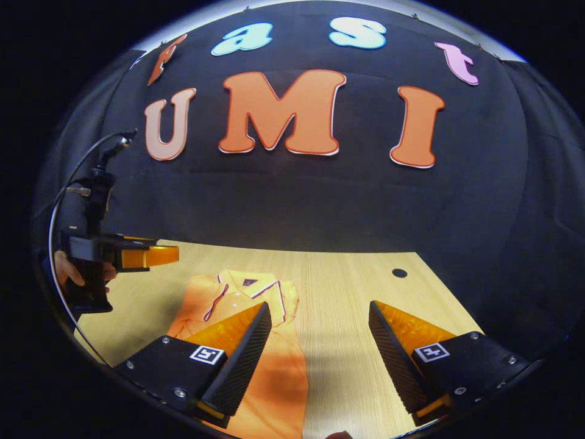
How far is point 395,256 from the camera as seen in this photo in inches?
26.18

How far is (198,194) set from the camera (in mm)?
662

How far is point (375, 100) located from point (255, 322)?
64.3 centimetres

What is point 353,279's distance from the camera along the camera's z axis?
1.805ft

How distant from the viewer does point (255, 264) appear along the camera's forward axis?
64.1cm

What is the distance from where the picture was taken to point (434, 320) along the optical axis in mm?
330

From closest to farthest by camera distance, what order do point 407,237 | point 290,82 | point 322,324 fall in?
point 322,324
point 290,82
point 407,237

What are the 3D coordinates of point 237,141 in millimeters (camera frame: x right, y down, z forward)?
(-179, -276, 555)

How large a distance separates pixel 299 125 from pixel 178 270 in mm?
647

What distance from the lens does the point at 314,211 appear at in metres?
0.645

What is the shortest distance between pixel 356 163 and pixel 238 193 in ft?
1.299

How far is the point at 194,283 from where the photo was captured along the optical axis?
50.2cm

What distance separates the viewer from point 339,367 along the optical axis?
0.258 m

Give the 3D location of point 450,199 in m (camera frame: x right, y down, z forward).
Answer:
(0.571, -0.088, 0.541)

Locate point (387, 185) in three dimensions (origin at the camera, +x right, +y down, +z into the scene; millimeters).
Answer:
(300, -126, 567)

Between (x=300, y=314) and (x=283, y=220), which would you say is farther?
(x=283, y=220)

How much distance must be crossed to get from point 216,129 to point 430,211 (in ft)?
2.651

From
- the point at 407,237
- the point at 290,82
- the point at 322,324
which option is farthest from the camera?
the point at 407,237

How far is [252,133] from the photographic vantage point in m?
0.539

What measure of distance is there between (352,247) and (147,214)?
3.019 feet

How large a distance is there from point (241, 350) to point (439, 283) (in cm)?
65.5

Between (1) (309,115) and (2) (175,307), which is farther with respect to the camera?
(1) (309,115)

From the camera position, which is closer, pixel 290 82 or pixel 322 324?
pixel 322 324
